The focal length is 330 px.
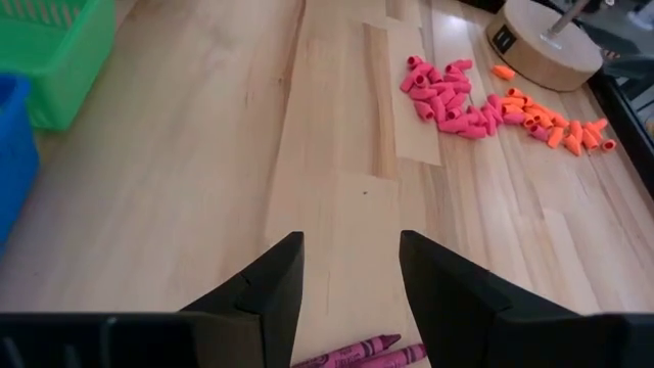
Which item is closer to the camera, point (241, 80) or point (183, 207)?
point (183, 207)

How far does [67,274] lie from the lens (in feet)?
0.526

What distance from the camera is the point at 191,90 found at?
242 mm

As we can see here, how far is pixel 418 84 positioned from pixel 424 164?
86 millimetres

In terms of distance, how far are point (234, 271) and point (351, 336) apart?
0.074 metres

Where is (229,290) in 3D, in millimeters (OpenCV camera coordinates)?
(-19, 20, 65)

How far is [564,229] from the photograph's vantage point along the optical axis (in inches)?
11.00

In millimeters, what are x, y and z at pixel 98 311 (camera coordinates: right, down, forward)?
(-108, 59, 156)

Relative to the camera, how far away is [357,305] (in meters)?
0.194

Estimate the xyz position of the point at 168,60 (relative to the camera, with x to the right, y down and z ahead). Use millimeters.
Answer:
(-120, -96, 251)

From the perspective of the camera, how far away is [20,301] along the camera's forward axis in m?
0.150

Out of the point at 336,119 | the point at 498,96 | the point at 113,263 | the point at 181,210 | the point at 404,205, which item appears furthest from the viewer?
the point at 498,96

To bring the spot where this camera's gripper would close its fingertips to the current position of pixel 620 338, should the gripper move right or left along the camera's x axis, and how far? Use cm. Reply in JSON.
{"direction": "right", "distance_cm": 2.3}

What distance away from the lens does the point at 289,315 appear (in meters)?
0.080

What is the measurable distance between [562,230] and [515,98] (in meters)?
0.148

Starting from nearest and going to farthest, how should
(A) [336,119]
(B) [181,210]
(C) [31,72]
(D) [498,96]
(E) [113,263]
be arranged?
(C) [31,72] → (E) [113,263] → (B) [181,210] → (A) [336,119] → (D) [498,96]

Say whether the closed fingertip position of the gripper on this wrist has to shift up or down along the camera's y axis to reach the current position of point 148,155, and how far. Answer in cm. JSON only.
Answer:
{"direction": "up", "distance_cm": 3.8}

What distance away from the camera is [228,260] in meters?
0.186

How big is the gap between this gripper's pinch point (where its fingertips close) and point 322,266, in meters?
0.097

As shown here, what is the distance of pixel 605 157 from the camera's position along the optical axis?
1.168 feet

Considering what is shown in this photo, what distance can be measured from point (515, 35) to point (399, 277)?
0.340 meters

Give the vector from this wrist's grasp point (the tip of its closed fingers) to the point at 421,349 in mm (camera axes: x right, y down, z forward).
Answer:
(44, 74, 78)

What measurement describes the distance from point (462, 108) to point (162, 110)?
0.261 meters

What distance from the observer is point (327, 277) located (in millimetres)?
198

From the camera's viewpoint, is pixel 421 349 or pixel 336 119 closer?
pixel 421 349

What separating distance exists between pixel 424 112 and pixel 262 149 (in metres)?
0.152
